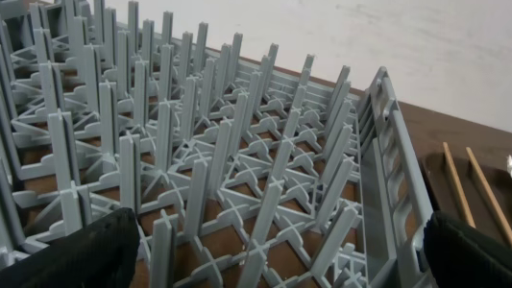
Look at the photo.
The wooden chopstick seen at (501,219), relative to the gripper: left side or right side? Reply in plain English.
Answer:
The wooden chopstick seen at (501,219) lies to the gripper's right.
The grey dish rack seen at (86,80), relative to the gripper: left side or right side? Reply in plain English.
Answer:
The grey dish rack seen at (86,80) lies to the gripper's left.
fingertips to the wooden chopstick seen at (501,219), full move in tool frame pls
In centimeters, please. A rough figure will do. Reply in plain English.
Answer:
In the end effector's own frame, reaching the wooden chopstick seen at (501,219) takes a move of 26 centimeters to the right, 20 centimeters down and 21 centimeters forward.
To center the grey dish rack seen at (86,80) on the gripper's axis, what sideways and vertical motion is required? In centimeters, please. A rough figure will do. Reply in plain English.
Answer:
The alignment correction needed for the grey dish rack seen at (86,80) in gripper coordinates is 21 centimeters to the left and 4 centimeters down.
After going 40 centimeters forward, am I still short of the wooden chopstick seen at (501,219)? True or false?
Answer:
false
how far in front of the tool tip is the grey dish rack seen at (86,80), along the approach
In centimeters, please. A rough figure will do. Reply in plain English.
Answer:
Moving straight along its axis, the tool tip reaches the level of the grey dish rack seen at (86,80) after 24 centimeters.
